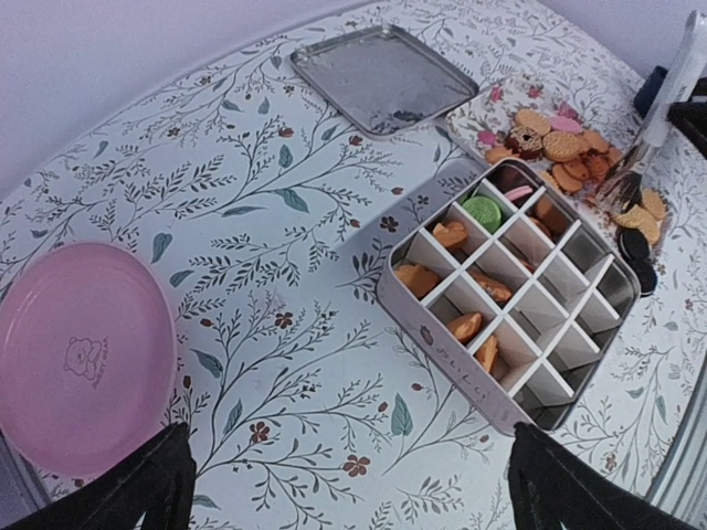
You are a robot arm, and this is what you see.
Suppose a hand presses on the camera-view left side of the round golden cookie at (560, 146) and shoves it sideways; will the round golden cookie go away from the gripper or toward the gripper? away from the gripper
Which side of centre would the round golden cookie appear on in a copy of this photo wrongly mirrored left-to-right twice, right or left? right
